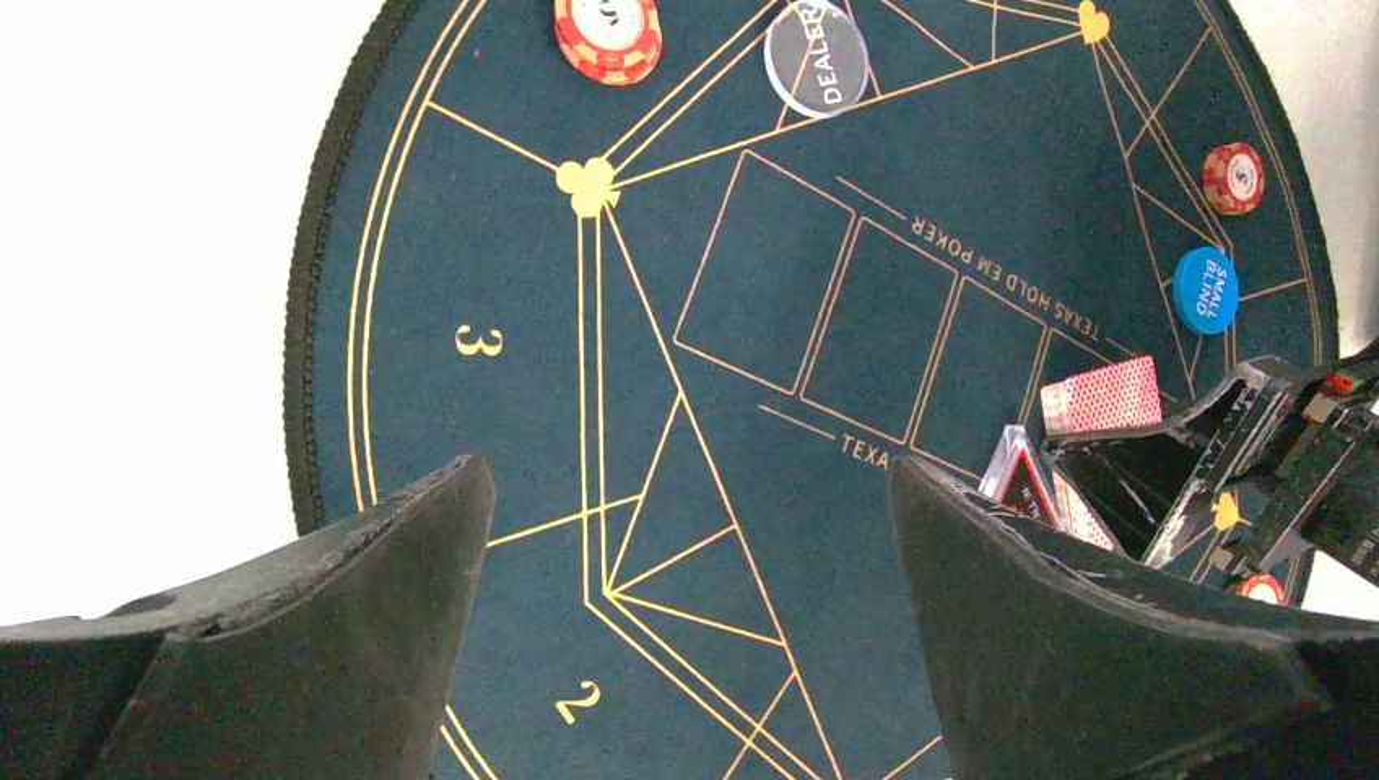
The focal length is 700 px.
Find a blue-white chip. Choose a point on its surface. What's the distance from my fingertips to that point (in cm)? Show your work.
Where the fingertips would meet: pixel (683, 474), depth ≈ 14.9 cm
Blue-white chip: pixel (1204, 277), depth ≈ 39.6 cm
Ahead = object depth − fingertip depth = 39.6 − 14.9 = 24.7 cm
Right of the fingertips ≈ 29.4 cm
Down from the fingertips ≈ -8.3 cm
Distance = √(ahead² + right² + down²) = √(24.7² + 29.4² + (-8.3)²) = 39.3 cm
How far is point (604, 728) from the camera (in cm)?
27.3
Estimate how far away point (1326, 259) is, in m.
0.45
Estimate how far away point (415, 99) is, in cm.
24.7
